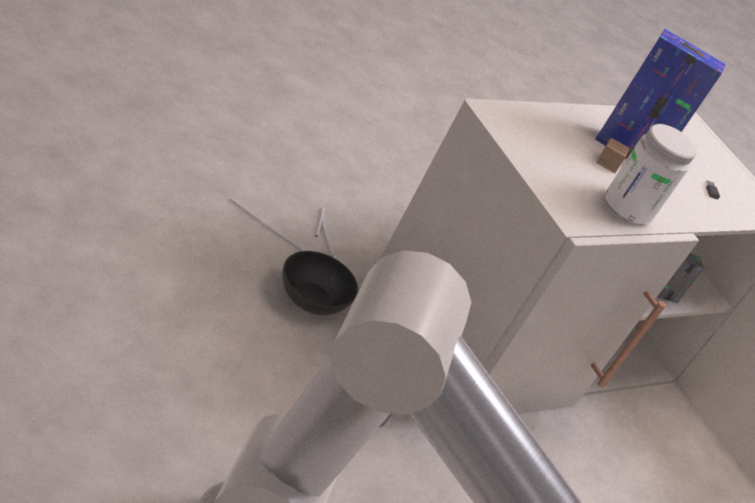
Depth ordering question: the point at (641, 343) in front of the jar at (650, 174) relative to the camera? no
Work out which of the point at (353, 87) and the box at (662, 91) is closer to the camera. the box at (662, 91)
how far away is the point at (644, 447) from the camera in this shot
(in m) 1.72 meters
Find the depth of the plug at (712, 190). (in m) 1.62 meters
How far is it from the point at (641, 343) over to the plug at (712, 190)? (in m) 0.36 meters
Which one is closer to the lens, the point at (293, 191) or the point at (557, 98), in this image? the point at (293, 191)
